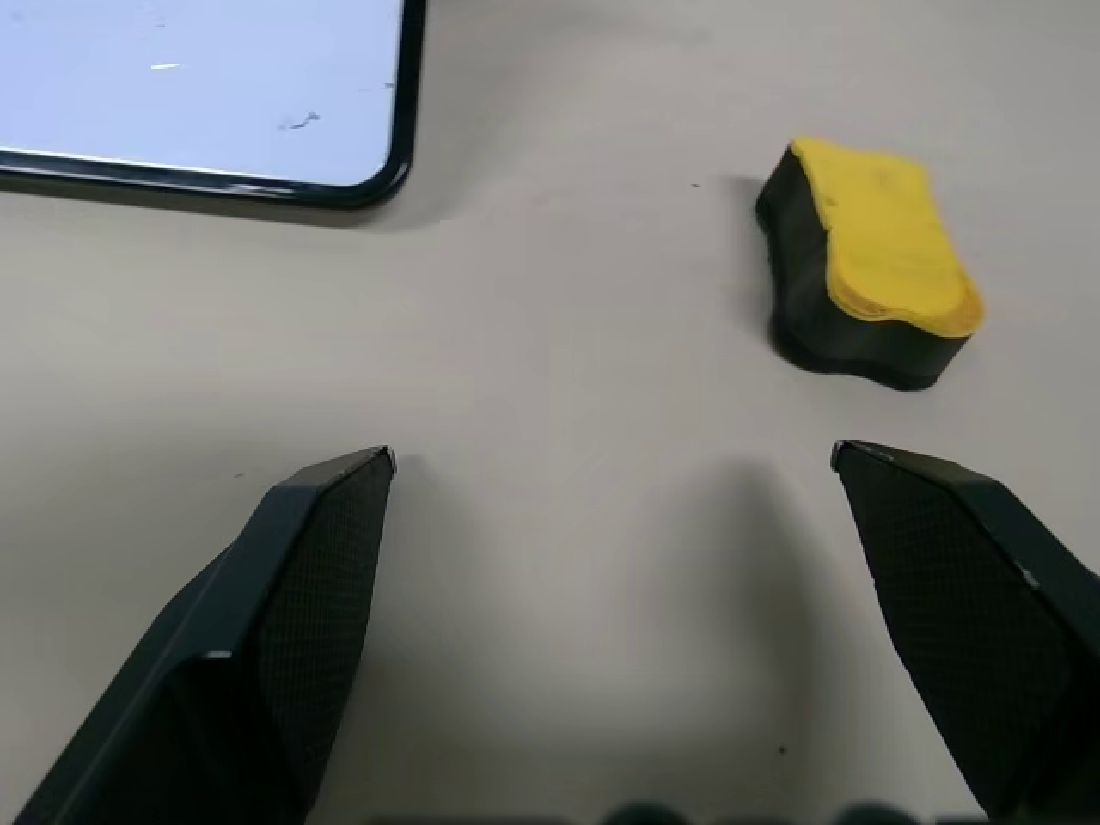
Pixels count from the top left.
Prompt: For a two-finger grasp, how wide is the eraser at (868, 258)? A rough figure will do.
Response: The eraser at (868, 258): about 4 cm.

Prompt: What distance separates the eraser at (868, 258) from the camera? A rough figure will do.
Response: Somewhere near 13 cm.

